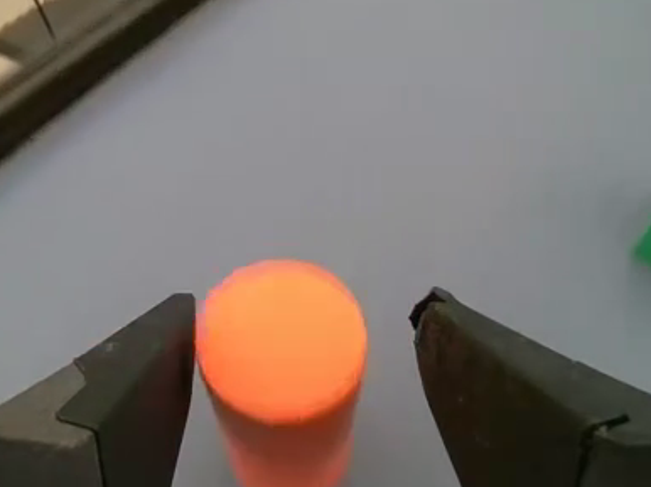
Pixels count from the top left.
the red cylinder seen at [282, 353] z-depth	10 centimetres
